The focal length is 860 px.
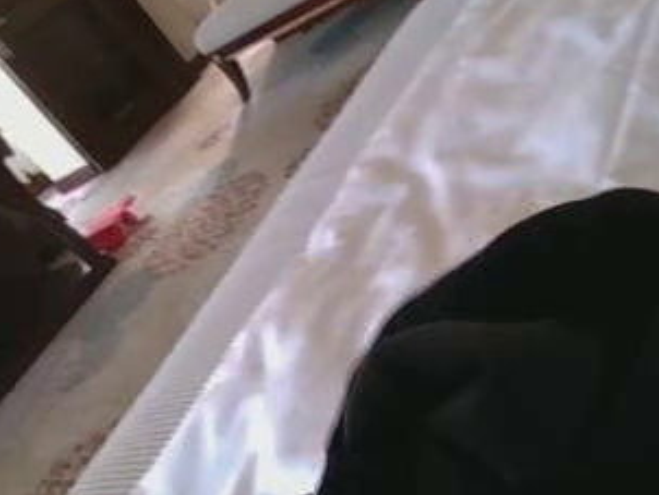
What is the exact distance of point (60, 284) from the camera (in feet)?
10.87

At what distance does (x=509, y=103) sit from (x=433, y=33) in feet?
3.06

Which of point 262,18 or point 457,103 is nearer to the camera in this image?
point 457,103

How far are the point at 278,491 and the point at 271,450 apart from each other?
3.6 cm

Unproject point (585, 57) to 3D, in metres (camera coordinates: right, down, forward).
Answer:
(0.176, -0.129, 0.592)

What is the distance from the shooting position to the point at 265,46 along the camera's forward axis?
188.96 inches

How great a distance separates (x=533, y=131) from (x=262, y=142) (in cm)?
285.6

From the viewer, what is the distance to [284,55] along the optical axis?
14.141 feet

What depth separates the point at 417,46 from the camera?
1515 mm

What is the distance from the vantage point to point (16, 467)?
2410 millimetres

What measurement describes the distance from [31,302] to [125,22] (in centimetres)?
222.3

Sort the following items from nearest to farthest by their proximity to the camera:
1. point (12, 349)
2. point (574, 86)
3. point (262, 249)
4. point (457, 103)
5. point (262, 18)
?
point (574, 86), point (457, 103), point (262, 249), point (12, 349), point (262, 18)

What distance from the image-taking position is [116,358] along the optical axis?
2.56 meters

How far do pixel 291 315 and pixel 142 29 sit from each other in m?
4.79

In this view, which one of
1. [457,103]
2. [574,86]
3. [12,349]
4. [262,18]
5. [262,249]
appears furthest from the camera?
[262,18]

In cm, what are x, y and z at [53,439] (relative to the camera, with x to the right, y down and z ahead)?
(-77.3, 54.2, 239.5)

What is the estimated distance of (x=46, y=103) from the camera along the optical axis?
4644 mm

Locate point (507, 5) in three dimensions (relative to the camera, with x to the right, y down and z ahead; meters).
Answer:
(0.166, -0.223, 0.809)

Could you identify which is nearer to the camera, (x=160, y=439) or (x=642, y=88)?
(x=642, y=88)

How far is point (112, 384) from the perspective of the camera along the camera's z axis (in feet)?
7.98

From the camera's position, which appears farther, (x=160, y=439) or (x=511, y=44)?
(x=160, y=439)

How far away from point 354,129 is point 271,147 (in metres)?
1.92

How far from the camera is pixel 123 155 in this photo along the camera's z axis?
489.0 centimetres
